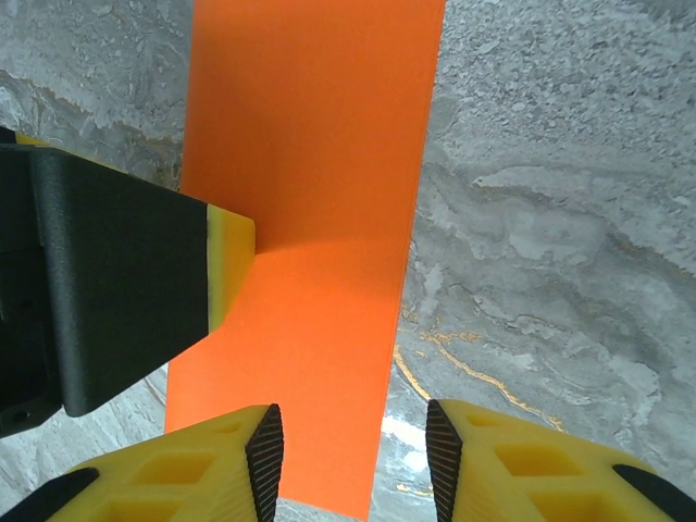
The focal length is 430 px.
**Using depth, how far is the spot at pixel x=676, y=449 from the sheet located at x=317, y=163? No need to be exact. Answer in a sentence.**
Measured in 3D, the distance from the spot at pixel x=676, y=449 to the sheet located at x=317, y=163 is 14 centimetres.

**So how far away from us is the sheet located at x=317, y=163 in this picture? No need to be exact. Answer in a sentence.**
The distance between the lens and the sheet located at x=317, y=163 is 15 centimetres.

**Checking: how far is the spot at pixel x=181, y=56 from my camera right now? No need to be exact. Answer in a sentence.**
The distance between the lens and the spot at pixel x=181, y=56 is 18 centimetres.

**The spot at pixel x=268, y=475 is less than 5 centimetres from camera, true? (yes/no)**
no

